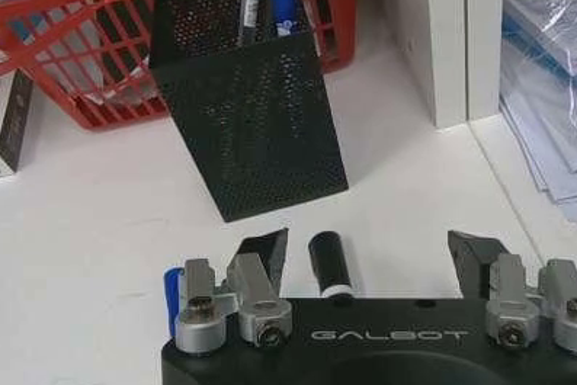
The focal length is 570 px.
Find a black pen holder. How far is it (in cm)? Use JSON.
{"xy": [250, 106], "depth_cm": 26.3}
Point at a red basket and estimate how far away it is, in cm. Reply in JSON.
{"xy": [47, 34], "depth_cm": 30.1}
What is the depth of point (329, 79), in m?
0.39
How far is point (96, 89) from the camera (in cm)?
35.4
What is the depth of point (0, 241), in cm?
33.1
